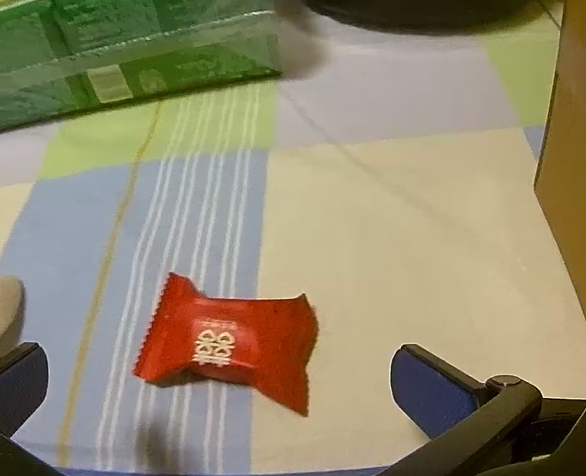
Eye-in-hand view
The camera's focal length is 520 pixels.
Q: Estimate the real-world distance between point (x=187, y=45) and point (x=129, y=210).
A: 11.0 cm
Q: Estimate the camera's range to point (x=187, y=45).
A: 30.0 cm
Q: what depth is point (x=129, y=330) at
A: 21.9 cm
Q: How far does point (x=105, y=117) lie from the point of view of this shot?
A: 32.9 cm
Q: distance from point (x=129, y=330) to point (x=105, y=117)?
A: 17.2 cm
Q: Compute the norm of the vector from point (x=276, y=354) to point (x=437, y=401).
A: 8.7 cm
